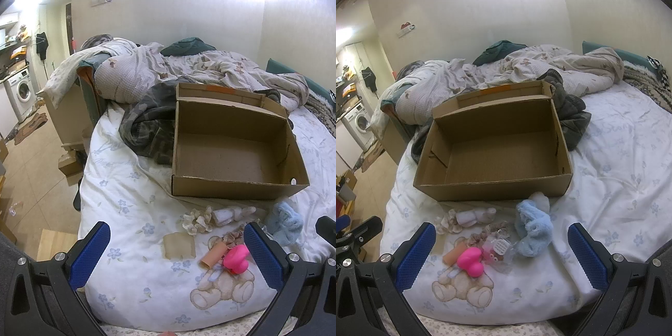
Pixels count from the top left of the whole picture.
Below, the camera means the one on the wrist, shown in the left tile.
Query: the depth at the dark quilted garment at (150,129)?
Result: Along the camera's viewing axis, the dark quilted garment at (150,129) is 0.389 m out.
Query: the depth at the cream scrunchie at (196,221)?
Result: Along the camera's viewing axis, the cream scrunchie at (196,221) is 0.255 m out.
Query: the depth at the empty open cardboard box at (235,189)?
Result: Along the camera's viewing axis, the empty open cardboard box at (235,189) is 0.258 m out.
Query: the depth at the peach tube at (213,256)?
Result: Along the camera's viewing axis, the peach tube at (213,256) is 0.226 m out.
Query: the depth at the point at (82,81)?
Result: Along the camera's viewing axis, the point at (82,81) is 0.469 m out.
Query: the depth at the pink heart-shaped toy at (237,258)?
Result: Along the camera's viewing axis, the pink heart-shaped toy at (237,258) is 0.201 m out.
